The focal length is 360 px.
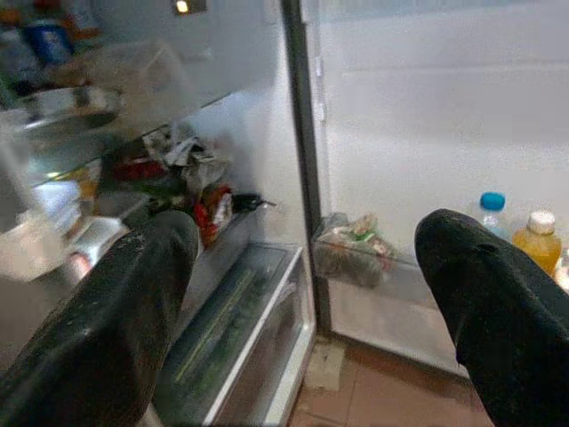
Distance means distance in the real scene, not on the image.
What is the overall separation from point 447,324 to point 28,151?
505 mm

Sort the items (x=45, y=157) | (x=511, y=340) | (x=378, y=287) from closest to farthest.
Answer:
(x=511, y=340) → (x=45, y=157) → (x=378, y=287)

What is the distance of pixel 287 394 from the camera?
830mm

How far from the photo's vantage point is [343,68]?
0.615 metres

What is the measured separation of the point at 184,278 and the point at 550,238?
529mm

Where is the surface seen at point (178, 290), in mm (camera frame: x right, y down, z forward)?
(-26, 18, 85)

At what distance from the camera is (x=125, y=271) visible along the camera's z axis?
0.216ft

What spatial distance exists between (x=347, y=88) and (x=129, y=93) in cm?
34.8

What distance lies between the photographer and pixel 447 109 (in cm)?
55.9

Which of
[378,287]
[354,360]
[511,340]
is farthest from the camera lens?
[354,360]

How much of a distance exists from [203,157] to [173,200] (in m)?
0.103

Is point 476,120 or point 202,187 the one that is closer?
point 476,120

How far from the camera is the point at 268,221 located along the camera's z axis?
84.0cm

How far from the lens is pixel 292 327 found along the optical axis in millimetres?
900

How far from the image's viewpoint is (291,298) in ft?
2.653

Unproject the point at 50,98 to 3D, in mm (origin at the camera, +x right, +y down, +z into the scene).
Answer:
(-283, -135, 432)

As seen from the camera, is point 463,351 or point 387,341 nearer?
point 463,351

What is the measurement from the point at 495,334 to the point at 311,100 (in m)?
0.633

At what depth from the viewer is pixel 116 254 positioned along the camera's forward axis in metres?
0.070

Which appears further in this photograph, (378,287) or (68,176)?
(378,287)

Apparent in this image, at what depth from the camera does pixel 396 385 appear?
3.078 ft

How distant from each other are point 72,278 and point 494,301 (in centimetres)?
28.8

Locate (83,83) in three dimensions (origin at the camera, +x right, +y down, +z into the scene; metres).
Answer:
(-0.312, -0.196, 0.553)
